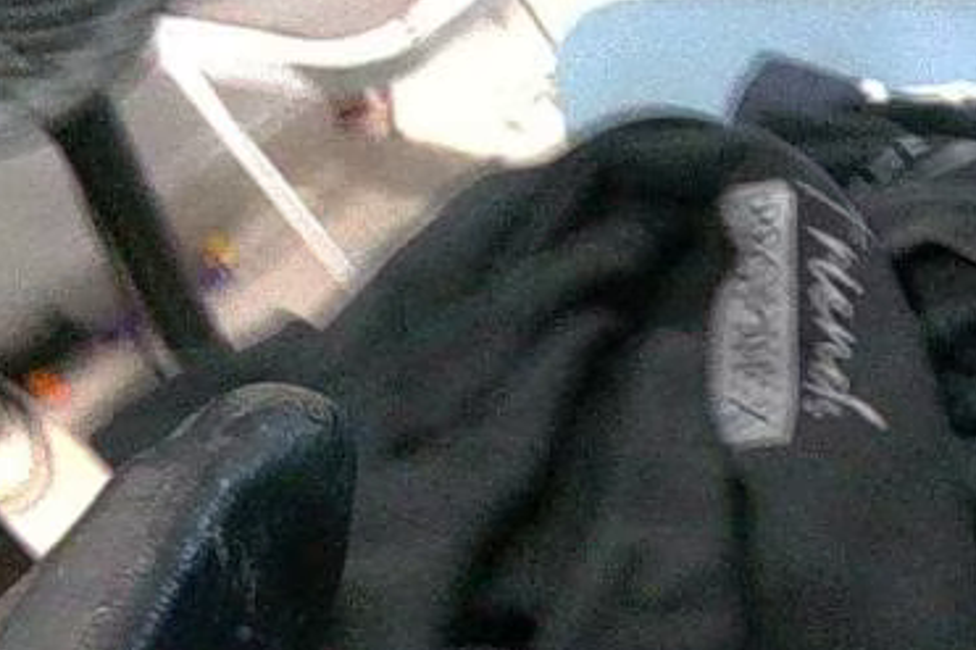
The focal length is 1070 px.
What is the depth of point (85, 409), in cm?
112.5
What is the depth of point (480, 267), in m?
0.244
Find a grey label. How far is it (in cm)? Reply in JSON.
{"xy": [790, 306], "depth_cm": 21.4}
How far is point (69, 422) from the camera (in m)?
1.111
